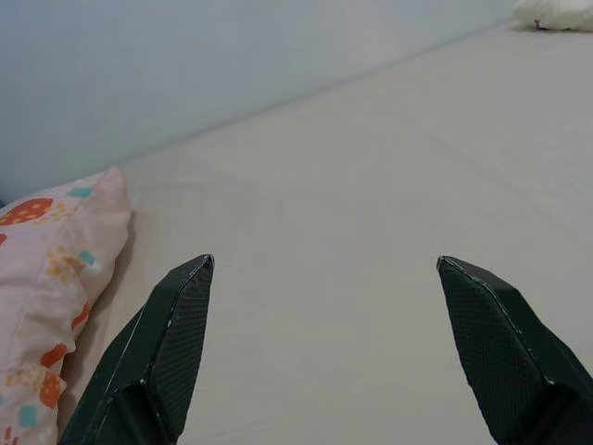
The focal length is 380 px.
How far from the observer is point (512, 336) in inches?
2.97

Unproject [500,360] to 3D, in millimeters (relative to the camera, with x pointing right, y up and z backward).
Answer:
(44, -31, -79)

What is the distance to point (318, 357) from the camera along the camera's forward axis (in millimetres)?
343

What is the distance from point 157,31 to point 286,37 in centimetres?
30.4

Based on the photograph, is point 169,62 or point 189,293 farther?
point 169,62

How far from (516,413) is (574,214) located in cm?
41.9

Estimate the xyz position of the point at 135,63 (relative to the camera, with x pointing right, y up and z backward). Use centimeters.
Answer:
(-38.2, 36.6, -88.9)

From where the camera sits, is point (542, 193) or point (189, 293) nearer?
point (189, 293)

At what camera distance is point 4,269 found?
39.5 centimetres

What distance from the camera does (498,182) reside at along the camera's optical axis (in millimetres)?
491

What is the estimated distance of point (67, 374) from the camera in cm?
42.3

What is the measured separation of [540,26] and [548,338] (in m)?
1.059

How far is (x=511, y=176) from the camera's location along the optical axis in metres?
0.493

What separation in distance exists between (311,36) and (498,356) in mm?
979

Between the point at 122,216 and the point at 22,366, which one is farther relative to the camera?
the point at 122,216

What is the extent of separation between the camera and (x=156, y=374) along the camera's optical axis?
69 millimetres

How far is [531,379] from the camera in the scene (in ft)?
0.228

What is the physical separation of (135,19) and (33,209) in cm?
56.3

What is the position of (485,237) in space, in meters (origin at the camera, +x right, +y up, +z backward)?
(0.209, -0.023, -0.410)

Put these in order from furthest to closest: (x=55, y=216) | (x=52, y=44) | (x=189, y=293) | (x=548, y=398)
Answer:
(x=52, y=44) → (x=55, y=216) → (x=189, y=293) → (x=548, y=398)

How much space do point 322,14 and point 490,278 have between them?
96.6 centimetres

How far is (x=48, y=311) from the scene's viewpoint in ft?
1.307

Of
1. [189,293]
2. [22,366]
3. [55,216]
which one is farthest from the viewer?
[55,216]
